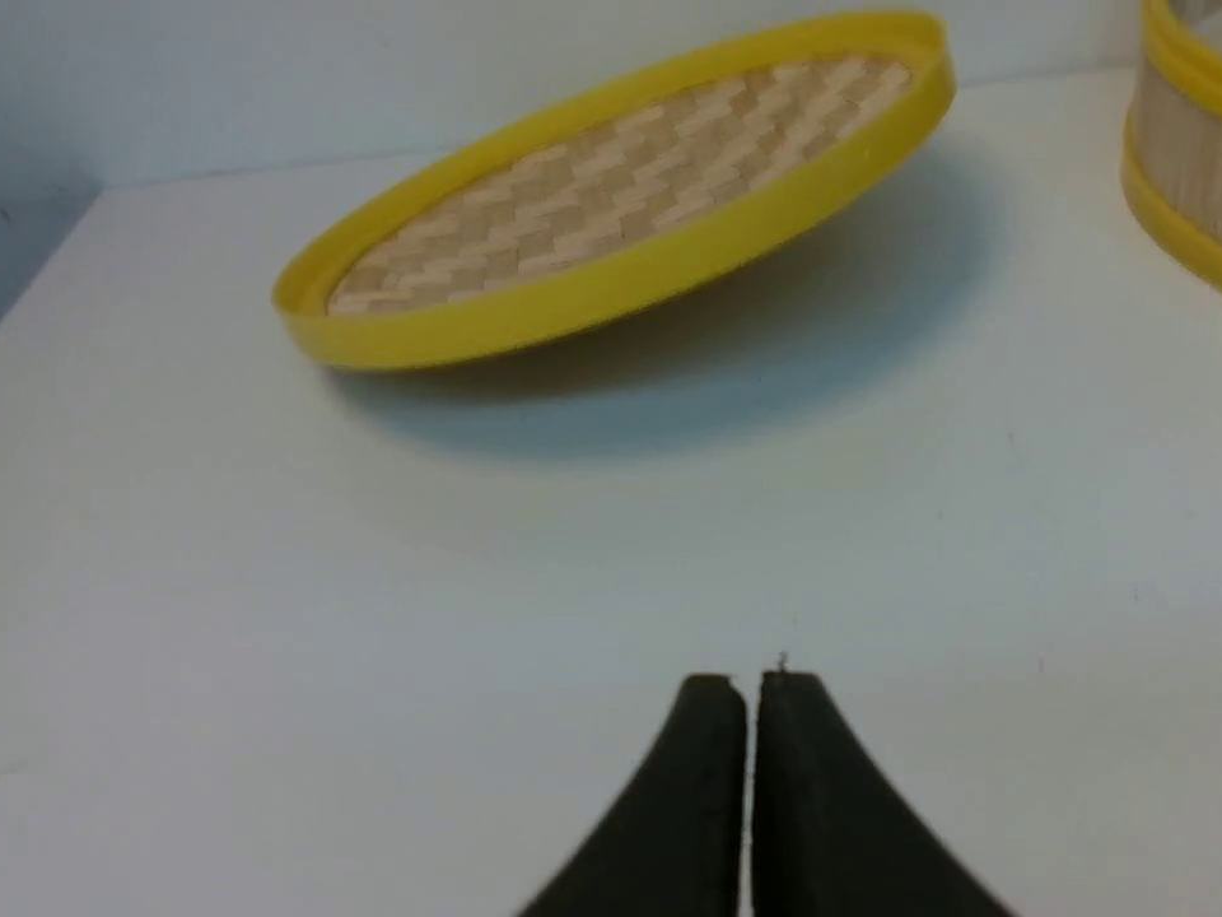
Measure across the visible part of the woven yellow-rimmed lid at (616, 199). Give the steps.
Physical span ≈ 22.7 cm
Edge pixels: (293, 335), (947, 60)
Span in pixels = sqrt((947 - 293)^2 + (335 - 60)^2) = 709 px
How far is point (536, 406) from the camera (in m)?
0.39
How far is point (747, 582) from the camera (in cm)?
32.2
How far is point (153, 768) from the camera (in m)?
0.29
